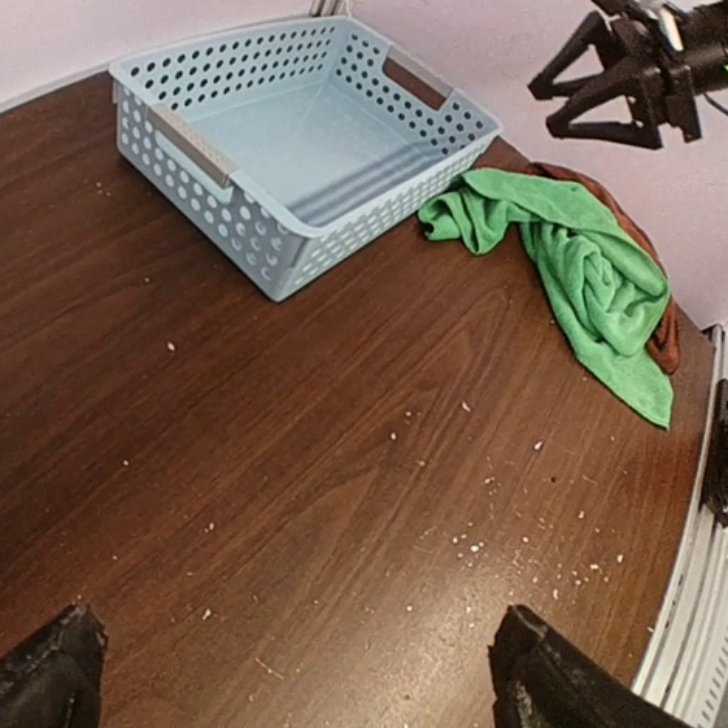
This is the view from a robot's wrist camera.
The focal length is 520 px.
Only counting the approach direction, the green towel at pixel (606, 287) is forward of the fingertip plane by 345 mm.
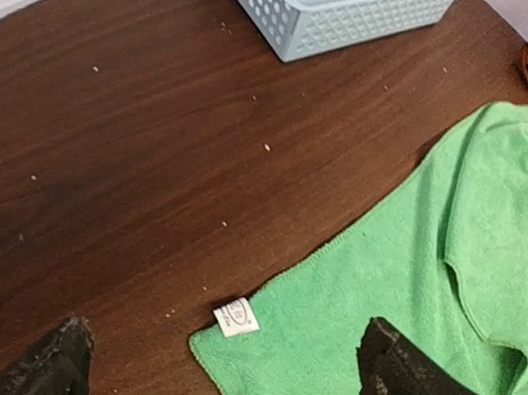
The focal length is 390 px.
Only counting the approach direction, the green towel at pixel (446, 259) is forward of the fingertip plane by 157 mm.
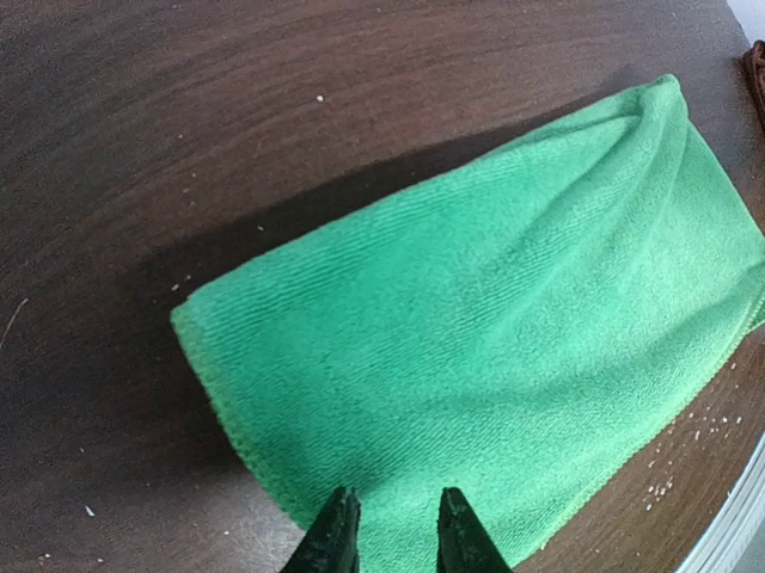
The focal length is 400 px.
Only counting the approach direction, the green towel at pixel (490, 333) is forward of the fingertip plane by 55 mm.
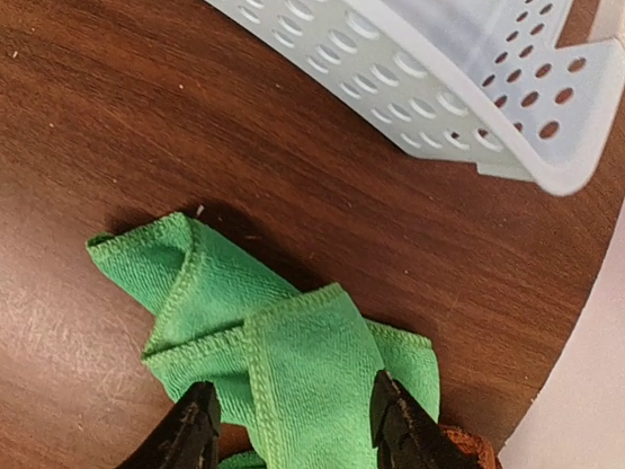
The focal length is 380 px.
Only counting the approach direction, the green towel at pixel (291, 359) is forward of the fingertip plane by 29 mm.
